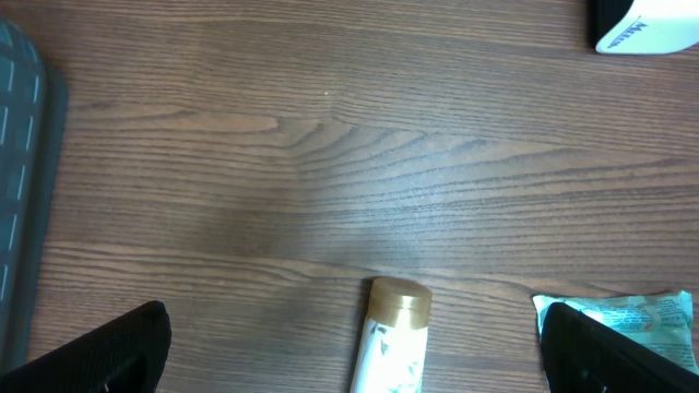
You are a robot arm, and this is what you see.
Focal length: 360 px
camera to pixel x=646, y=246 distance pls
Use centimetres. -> Approximately 31.7 centimetres
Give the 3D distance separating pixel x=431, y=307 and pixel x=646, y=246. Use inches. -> Approximately 8.0 inches
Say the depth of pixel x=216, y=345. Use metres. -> Approximately 0.298 metres
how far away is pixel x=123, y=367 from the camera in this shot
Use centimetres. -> Approximately 7.7 centimetres
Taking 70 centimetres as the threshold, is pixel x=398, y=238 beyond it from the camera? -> No
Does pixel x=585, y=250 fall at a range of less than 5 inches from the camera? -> No
